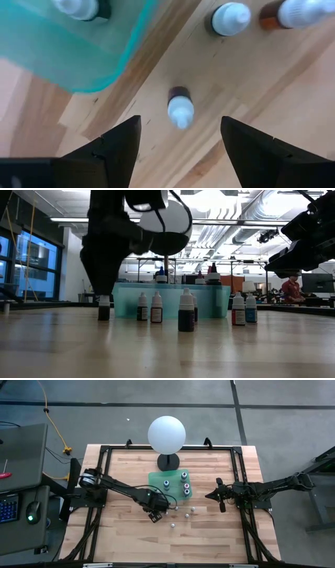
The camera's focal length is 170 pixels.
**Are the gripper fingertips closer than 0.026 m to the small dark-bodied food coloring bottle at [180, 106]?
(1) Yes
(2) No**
1

